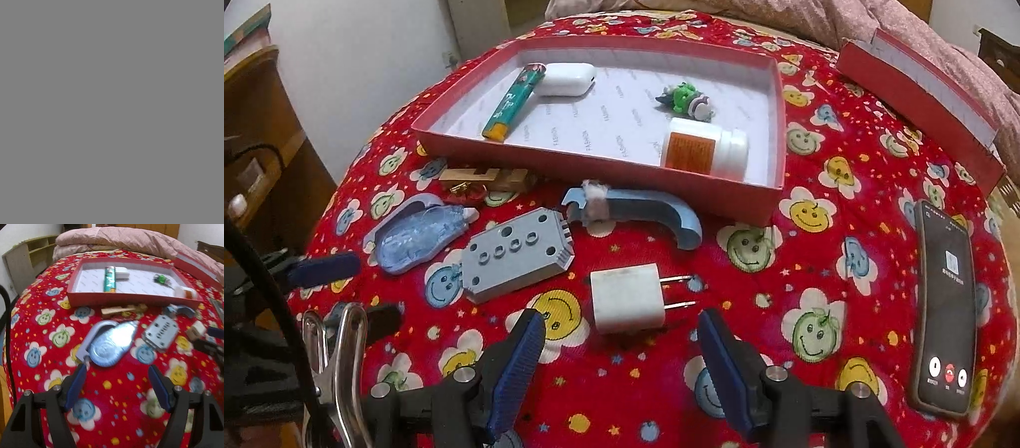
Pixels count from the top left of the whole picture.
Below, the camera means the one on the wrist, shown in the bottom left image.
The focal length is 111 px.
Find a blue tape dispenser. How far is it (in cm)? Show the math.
Pixel: (110, 343)
Edges: (106, 330), (125, 353)
Apparent size = √((125 - 106)² + (353 - 330)²) = 30 px
Physical size ≈ 3.9 cm
Depth = focal length × physical size / apparent size = 111 × 3.9 / 30 = 14.4 cm
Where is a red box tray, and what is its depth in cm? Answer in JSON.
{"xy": [132, 300], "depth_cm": 17.3}
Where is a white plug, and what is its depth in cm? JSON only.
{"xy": [196, 330], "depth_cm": 14.8}
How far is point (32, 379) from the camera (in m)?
0.11
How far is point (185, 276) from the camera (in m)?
0.32
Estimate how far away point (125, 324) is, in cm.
15.5
